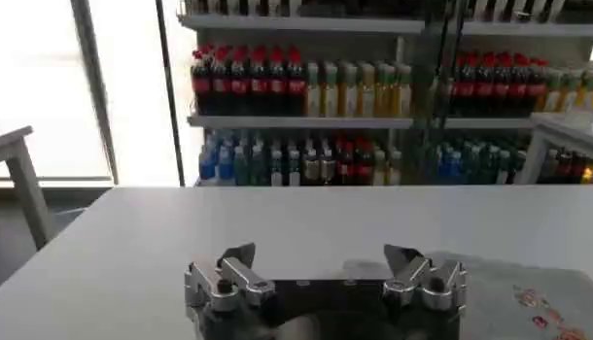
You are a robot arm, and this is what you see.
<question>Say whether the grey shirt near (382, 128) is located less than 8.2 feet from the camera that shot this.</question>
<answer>No grey shirt in view, so I can't say.</answer>
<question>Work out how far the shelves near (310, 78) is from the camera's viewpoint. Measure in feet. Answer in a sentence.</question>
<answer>The camera depth at the shelves near (310, 78) is 4.0 feet.</answer>
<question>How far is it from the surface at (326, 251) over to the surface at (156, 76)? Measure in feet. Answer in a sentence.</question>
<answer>The 3D distance between the surface at (326, 251) and the surface at (156, 76) comes to 5.7 feet.</answer>
